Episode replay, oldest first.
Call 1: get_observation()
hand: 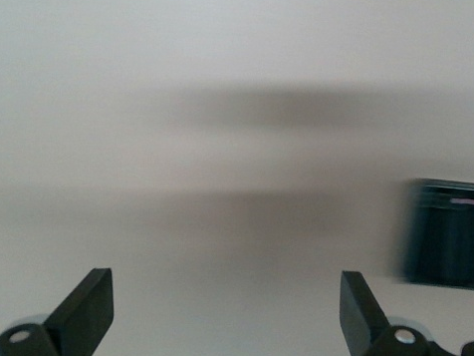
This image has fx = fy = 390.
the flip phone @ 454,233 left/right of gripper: Right.
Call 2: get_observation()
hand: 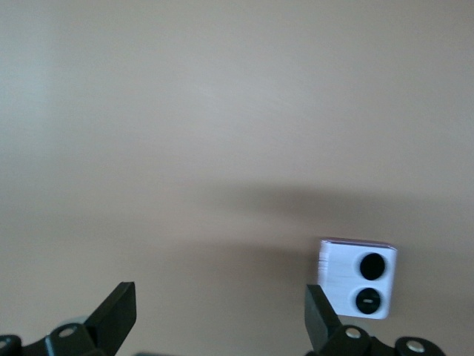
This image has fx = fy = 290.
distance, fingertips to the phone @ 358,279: 20.5 cm.
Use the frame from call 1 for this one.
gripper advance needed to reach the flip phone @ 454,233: 12.2 cm.
